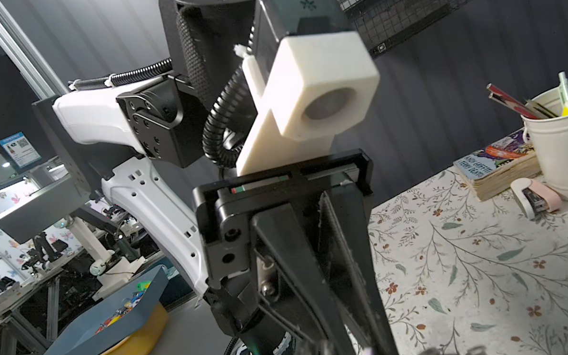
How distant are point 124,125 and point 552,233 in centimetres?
50.1

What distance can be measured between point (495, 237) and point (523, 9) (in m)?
0.472

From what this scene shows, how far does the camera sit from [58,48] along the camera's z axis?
70.3 cm

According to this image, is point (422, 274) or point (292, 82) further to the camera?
point (422, 274)

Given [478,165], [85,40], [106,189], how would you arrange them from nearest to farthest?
[106,189]
[478,165]
[85,40]

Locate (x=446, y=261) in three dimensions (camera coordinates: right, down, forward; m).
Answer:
(0.228, 0.110, 0.425)

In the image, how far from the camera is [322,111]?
0.116 m

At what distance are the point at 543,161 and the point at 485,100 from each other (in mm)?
308

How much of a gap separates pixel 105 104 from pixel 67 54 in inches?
18.03

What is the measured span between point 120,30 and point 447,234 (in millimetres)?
710

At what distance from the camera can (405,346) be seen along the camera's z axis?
0.359m

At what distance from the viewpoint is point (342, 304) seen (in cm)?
16.4

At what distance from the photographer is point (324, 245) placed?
0.169 metres

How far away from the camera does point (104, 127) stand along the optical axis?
1.262ft

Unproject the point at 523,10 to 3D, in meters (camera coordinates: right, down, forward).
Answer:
(0.481, -0.315, 0.589)

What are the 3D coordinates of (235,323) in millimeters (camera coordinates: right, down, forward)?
(-61, 180, 434)

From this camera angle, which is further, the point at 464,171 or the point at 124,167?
the point at 464,171

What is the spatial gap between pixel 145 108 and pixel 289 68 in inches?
7.87

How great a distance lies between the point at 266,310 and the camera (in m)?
0.173

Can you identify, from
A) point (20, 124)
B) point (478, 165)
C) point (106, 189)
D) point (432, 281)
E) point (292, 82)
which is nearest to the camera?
point (292, 82)

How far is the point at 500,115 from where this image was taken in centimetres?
65.3

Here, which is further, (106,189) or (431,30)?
(431,30)

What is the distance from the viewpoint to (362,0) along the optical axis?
0.594 meters
